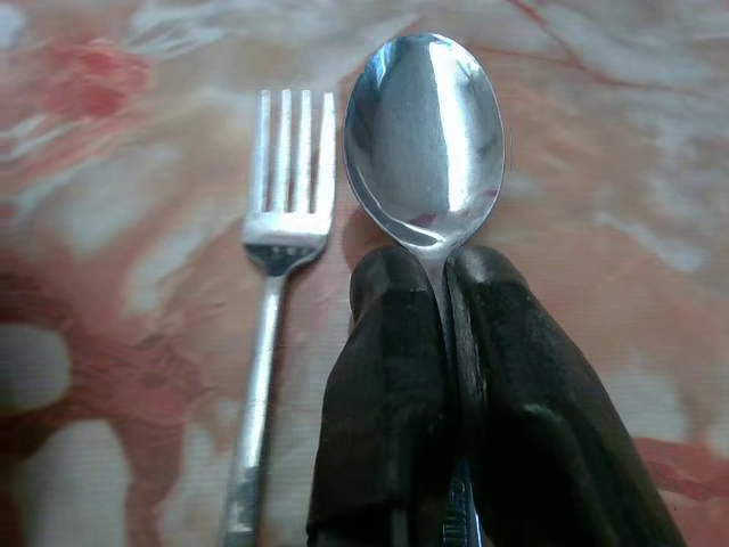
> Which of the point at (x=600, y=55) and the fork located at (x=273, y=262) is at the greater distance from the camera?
The point at (x=600, y=55).
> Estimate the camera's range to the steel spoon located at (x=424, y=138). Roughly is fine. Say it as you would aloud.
Five inches.
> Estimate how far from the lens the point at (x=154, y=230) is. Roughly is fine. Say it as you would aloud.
Five inches.
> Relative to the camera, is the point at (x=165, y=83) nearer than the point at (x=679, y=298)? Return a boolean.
False
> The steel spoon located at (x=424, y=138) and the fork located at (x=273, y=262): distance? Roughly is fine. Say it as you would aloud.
Two inches.
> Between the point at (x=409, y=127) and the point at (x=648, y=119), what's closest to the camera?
The point at (x=409, y=127).
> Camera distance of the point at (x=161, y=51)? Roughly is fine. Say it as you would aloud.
Seven inches.
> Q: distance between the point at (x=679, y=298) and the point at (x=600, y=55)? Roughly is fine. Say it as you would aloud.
Four inches.
